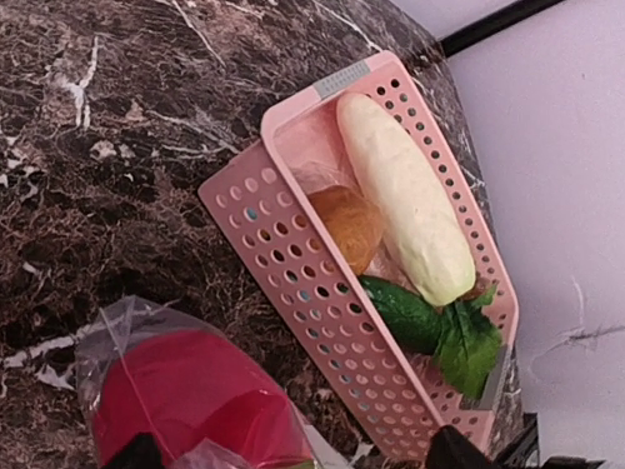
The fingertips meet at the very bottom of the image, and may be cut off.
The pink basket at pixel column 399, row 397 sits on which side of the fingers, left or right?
Right
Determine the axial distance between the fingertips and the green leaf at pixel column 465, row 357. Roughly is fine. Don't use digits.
Twenty-one centimetres
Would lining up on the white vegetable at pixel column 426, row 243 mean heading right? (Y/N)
Y
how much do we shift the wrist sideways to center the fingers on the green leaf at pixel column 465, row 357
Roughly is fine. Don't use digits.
Right: sixteen centimetres
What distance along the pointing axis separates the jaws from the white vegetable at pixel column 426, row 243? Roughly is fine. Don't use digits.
Twenty-three centimetres
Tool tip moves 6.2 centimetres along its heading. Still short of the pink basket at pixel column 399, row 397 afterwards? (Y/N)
Y
